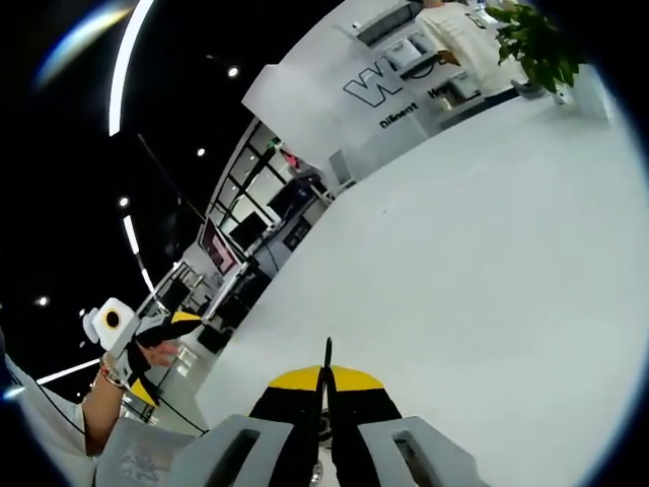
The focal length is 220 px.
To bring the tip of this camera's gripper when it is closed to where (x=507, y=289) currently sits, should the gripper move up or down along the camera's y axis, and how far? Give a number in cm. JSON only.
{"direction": "up", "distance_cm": 3.6}

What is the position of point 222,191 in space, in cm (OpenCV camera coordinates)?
(-227.2, -154.1, 414.3)

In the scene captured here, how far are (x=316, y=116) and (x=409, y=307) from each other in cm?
248.2

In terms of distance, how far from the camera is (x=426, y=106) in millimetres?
1646

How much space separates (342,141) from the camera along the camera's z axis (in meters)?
2.147

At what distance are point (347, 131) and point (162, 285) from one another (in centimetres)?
557.2

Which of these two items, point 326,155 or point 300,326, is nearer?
point 300,326

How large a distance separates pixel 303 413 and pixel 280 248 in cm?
223.4

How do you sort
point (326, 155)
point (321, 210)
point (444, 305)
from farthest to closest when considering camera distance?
point (321, 210) → point (326, 155) → point (444, 305)

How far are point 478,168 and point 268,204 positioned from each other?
11.838 ft

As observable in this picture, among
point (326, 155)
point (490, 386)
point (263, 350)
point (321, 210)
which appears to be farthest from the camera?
point (321, 210)

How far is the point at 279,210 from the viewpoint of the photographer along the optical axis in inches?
138.52

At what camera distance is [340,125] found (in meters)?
2.043

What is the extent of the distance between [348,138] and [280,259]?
5.047 feet

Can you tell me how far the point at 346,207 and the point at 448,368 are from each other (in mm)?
773

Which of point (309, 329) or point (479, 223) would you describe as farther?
point (309, 329)

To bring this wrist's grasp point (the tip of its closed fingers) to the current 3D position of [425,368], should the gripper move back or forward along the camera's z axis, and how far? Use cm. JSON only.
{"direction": "forward", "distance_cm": 3.1}

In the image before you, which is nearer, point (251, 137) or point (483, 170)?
point (483, 170)

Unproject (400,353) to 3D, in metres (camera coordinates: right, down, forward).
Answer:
(0.073, 0.091, 0.189)

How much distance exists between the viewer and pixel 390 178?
0.715 meters

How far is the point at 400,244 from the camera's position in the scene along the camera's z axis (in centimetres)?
34.4

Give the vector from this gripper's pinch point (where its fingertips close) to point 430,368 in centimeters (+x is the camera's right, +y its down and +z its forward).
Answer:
(8.5, 3.0, 2.7)

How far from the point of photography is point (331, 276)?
17.52 inches

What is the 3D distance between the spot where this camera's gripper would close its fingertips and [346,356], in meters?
0.126

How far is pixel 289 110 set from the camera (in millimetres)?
2027

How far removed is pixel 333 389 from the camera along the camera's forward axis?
3.22 inches

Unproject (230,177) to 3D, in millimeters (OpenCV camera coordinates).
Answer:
(-1972, -1745, 3881)
